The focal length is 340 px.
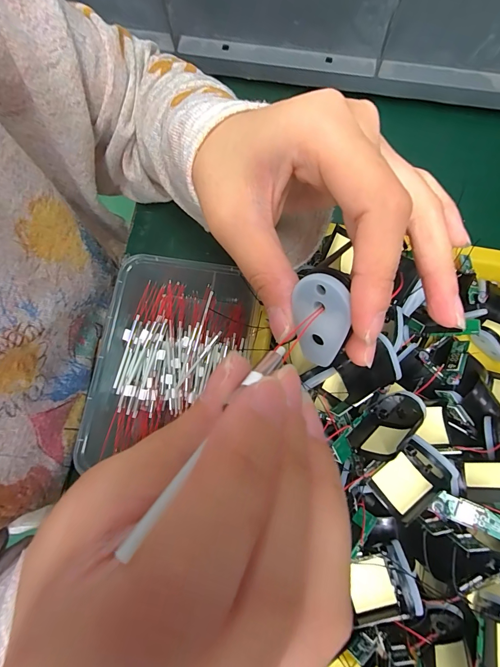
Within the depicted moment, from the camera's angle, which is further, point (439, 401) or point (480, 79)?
point (480, 79)

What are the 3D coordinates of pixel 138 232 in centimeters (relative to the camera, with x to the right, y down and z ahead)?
(-10.7, -9.9, 33.8)

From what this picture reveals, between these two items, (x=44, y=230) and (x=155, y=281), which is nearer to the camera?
(x=44, y=230)

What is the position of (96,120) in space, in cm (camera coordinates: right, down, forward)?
(-10.8, -15.1, 24.6)

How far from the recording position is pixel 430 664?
0.669 feet

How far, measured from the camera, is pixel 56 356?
0.27m

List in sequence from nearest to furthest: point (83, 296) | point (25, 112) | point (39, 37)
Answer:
point (39, 37), point (25, 112), point (83, 296)

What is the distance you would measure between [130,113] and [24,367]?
193mm

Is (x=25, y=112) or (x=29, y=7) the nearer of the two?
(x=29, y=7)

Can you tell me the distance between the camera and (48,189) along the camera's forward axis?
23.5 centimetres

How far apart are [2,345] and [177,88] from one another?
18.8 centimetres

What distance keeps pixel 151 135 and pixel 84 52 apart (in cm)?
6.2

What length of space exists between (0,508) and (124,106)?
278mm

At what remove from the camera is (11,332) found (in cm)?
21.3

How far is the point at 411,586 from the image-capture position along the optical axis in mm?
188

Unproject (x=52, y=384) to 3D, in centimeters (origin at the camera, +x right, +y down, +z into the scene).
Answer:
(-14.4, 3.7, 26.3)

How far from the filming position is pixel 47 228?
243 mm

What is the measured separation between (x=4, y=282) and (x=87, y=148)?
109mm

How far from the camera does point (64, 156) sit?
0.24 meters

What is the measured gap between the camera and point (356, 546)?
203 millimetres

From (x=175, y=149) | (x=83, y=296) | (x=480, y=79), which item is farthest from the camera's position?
(x=480, y=79)

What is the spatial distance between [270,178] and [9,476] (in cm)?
24.8

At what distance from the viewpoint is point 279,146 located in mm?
109
